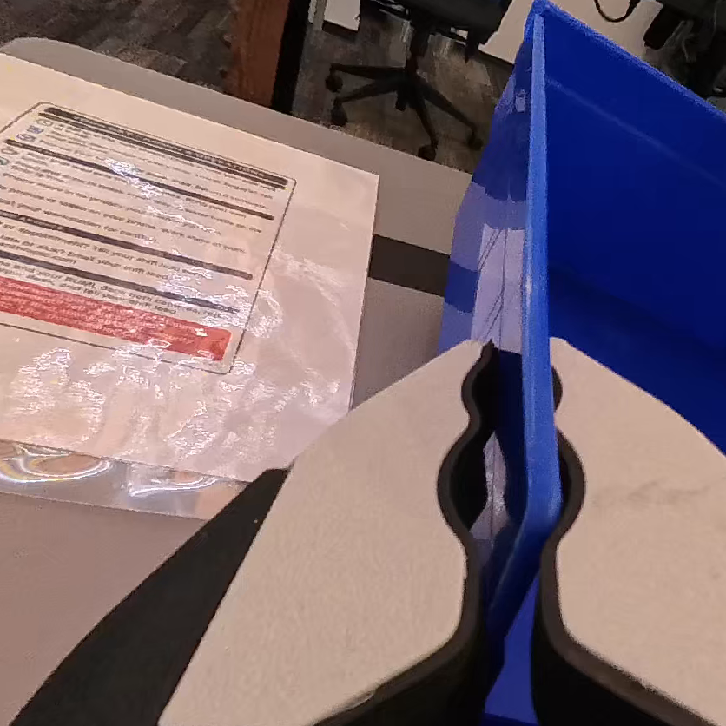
Q: distance camera the spot at x=172, y=230
Use inches. Digits only.
A: 13.6
Q: what is distance of the spot at x=633, y=587 to the camera
Use inches. Digits only.
A: 2.8
Q: How long would a straight line from the spot at x=633, y=587 to the spot at x=240, y=472 be, in inches? Digits only.
A: 7.2
Q: Measure the spot at x=172, y=230 to the spot at x=389, y=40, straight line. Use inches. Digits only.
A: 161.7
Q: Depth check: which is nearer the camera, the spot at x=206, y=463 or the spot at x=422, y=378?
A: spot at x=422, y=378
Q: Report the depth value at the spot at x=240, y=472. Use inches. Digits only.
A: 9.5
